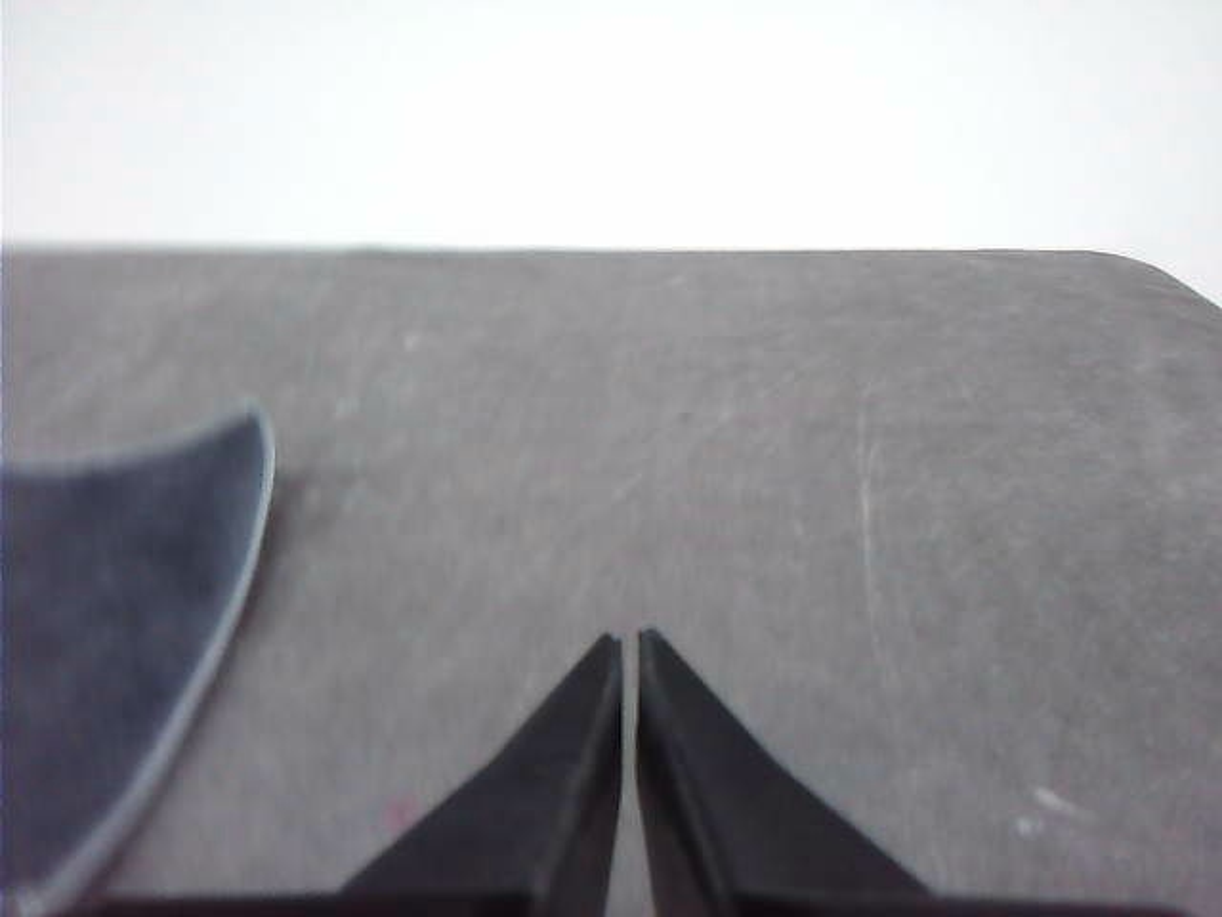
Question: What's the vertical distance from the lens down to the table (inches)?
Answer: Approximately 8.6 inches

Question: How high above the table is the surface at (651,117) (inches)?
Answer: Approximately 4.1 inches

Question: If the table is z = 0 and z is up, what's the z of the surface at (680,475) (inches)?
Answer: Approximately 0.0 inches

